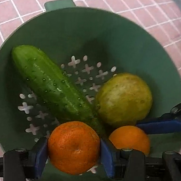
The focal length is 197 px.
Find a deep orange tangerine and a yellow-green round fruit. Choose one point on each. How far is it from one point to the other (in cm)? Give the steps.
Deep orange tangerine: at (74, 147), depth ~ 13.6 cm
Yellow-green round fruit: at (123, 100), depth ~ 19.2 cm
Difference in the image plane ~ 5.9 cm
Depth difference = 19.2 - 13.6 = 5.6 cm
Straight-line distance = sqrt(difference in the image plane**2 + depth difference**2) = sqrt(5.9**2 + 5.6**2) = 8.1 cm
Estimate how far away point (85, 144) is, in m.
0.138
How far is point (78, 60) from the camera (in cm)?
25.7
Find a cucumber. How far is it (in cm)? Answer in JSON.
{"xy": [51, 84], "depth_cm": 17.9}
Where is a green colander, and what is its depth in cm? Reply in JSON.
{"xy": [70, 25], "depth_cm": 21.1}
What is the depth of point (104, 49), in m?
0.246
